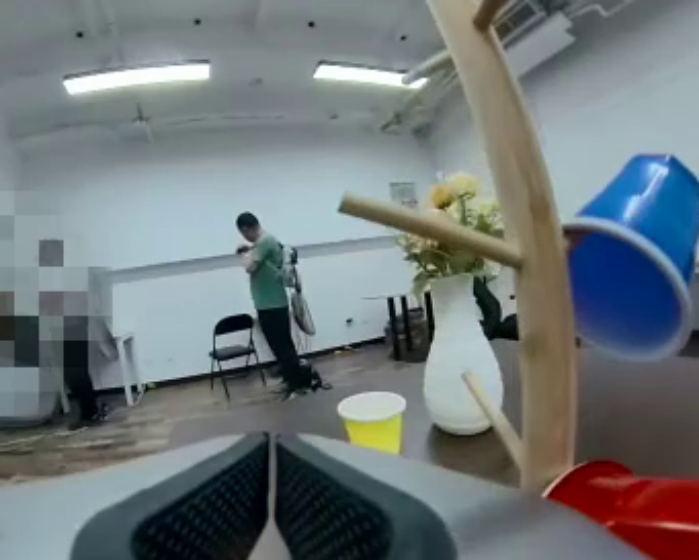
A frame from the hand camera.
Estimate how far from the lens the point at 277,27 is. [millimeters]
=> around 2365 millimeters
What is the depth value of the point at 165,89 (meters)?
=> around 2.548 meters
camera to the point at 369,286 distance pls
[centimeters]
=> around 416.3 centimeters
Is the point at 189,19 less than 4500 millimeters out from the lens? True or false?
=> true
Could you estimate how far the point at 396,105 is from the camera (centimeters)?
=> around 380.4 centimeters
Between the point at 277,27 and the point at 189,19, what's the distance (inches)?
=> around 32.2 inches
